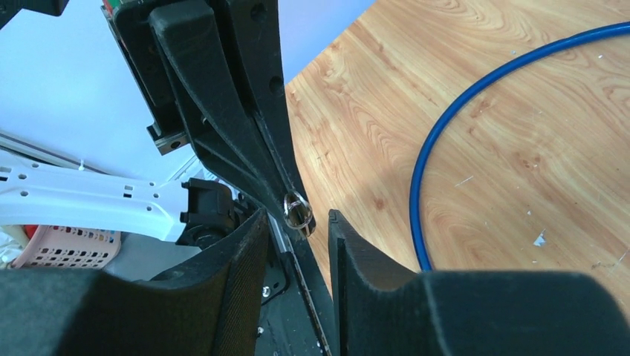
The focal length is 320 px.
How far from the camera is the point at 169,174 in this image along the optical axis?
0.756 metres

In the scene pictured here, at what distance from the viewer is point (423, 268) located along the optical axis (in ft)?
1.122

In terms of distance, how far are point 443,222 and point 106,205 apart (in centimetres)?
37.0

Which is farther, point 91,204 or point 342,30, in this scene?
point 342,30

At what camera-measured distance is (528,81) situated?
364 millimetres

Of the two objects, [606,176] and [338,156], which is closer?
[606,176]

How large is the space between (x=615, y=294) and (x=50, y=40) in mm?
762

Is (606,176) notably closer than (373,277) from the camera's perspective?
No

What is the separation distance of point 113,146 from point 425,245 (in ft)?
2.064

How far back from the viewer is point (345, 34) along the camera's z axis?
23.45 inches

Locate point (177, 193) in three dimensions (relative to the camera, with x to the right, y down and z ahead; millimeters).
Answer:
(-165, 22, 391)

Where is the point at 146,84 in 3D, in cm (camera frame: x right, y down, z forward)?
(-7.3, -4.1, 14.1)

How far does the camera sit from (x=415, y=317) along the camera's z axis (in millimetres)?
38

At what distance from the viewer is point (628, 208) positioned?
0.895ft

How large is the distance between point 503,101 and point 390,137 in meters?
0.141

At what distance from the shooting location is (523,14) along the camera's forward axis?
0.401m

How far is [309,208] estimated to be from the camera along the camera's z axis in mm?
169
